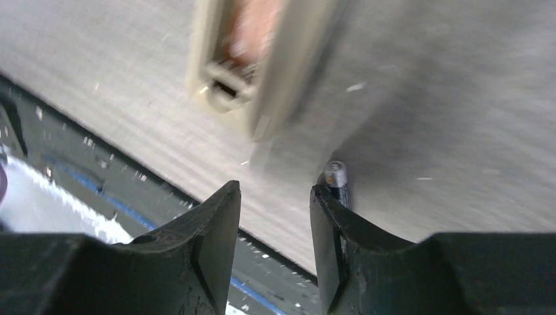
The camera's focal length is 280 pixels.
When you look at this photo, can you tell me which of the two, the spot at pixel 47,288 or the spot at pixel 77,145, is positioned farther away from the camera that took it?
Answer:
The spot at pixel 77,145
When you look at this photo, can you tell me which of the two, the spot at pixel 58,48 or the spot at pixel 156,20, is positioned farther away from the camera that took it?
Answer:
The spot at pixel 58,48
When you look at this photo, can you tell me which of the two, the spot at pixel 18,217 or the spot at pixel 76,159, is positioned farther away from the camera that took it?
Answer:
The spot at pixel 18,217
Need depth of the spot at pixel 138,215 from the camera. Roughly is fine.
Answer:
0.26 m
